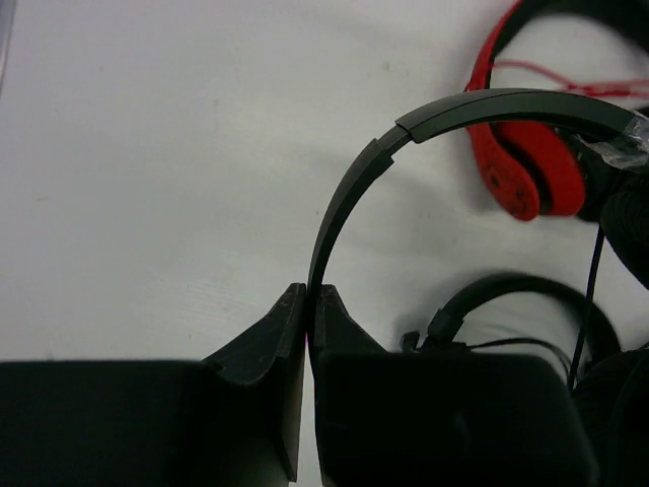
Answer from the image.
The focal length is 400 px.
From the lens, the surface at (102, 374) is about 3 centimetres away.
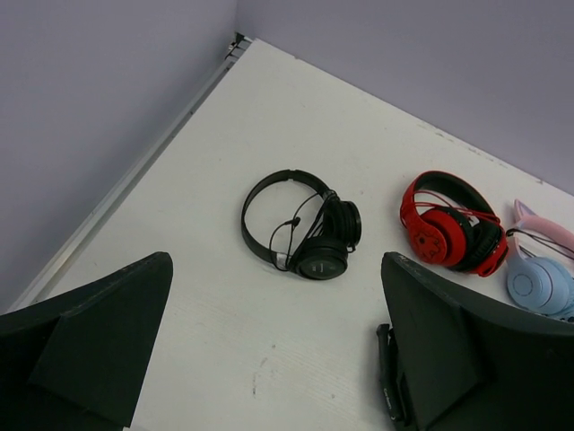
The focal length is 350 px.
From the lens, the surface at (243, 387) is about 41 centimetres away.
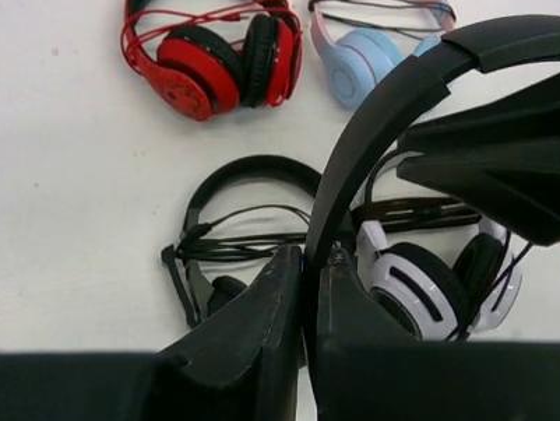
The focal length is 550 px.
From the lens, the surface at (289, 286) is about 12 centimetres away.
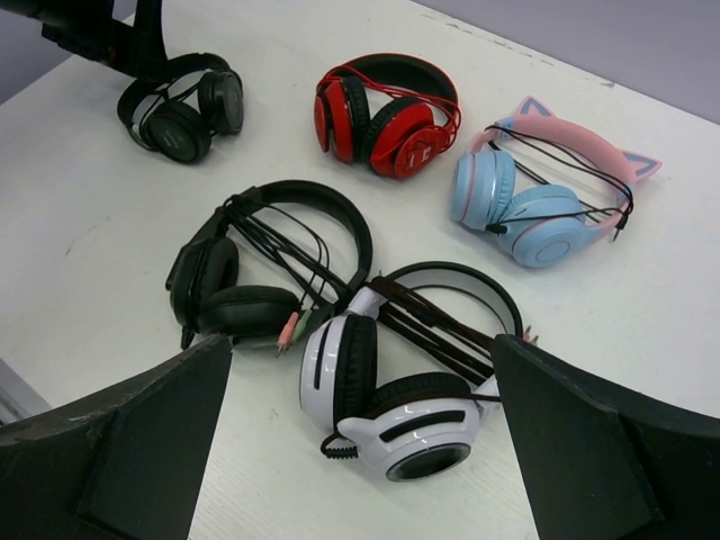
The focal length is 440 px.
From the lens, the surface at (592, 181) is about 50 centimetres away.
